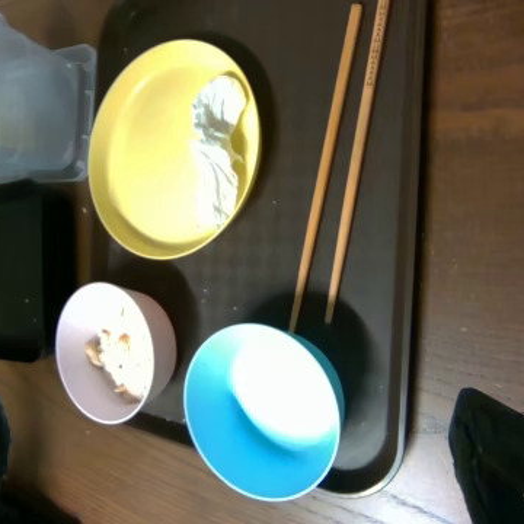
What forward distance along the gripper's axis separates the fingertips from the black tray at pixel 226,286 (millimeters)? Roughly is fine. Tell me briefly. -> 271 millimetres in the pointing direction.
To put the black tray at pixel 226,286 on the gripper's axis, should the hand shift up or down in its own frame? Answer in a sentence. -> In the gripper's own frame, the vertical direction toward the black tray at pixel 226,286 is down.
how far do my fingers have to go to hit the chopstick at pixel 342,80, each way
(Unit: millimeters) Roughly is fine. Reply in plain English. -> 84 millimetres to the right, 48 millimetres up and 283 millimetres forward in the gripper frame.
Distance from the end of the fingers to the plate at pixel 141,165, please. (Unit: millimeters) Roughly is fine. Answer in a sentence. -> That's about 368 millimetres.
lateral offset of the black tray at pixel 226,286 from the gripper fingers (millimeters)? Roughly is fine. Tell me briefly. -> Roughly 3 millimetres to the right.
